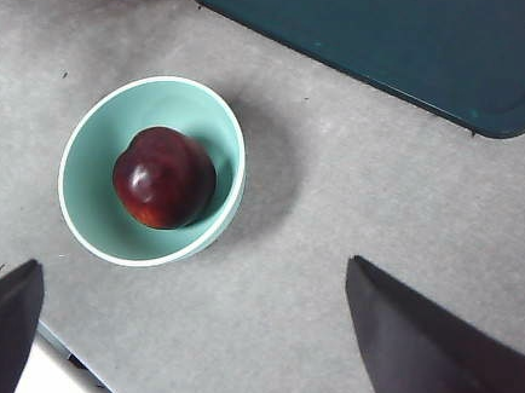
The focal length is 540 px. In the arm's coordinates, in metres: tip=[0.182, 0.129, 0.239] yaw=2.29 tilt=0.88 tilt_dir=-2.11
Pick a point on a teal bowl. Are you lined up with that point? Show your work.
Teal bowl: pixel (90, 220)
Going straight down, the gripper lands at: (328, 360)
Offset right in the picture ≈ -0.123 m
Offset up in the picture ≈ 0.075 m
Picture right, in the arm's axes = (cos(yaw), sin(yaw)) = (cos(2.29), sin(2.29)) = (-0.659, 0.752)
Picture up, in the arm's axes = (-sin(yaw), cos(yaw)) = (-0.752, -0.659)
Move = offset right × picture right + offset up × picture up = -0.123 × (-0.659, 0.752) + 0.075 × (-0.752, -0.659) = (0.025, -0.142) m
Goal = tip + move = (0.182, 0.129) + (0.025, -0.142) = (0.207, -0.013) m
Distance to move = √(0.025² + (-0.142)²) = 0.144 m
Lined up (within 0.02 m)? 0.144 ≥ 0.02, so no
